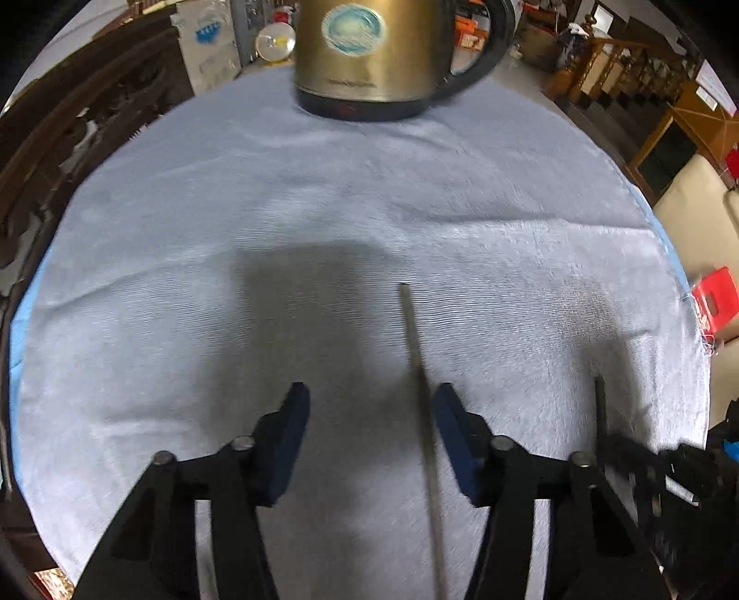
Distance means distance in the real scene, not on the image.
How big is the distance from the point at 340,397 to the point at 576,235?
23.1 centimetres

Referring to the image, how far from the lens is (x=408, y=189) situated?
0.622 feet

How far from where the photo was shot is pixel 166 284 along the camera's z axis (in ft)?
0.50

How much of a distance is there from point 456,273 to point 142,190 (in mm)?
284

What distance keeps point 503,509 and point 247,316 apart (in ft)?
0.48

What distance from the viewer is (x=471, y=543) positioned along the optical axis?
0.11 m

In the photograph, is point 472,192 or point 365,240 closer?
point 365,240

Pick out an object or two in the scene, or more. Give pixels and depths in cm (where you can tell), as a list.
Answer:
- grey cloth [323,207]: 17.9 cm
- thin dark chopstick [418,369]: 14.4 cm
- brass-coloured electric kettle [379,50]

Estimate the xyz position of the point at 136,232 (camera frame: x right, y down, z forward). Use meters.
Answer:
(-0.191, -0.069, 0.166)

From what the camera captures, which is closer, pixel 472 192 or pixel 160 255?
pixel 160 255

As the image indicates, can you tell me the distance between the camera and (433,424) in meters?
0.14

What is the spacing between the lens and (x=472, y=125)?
0.779 feet

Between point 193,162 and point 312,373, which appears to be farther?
point 193,162

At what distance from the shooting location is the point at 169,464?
6.1cm

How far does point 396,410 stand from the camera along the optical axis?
13.6 centimetres

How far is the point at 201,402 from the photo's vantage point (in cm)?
13.0

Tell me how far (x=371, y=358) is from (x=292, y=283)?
0.203 feet

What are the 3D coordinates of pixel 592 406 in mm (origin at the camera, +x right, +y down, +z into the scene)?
(151, 61, 140)
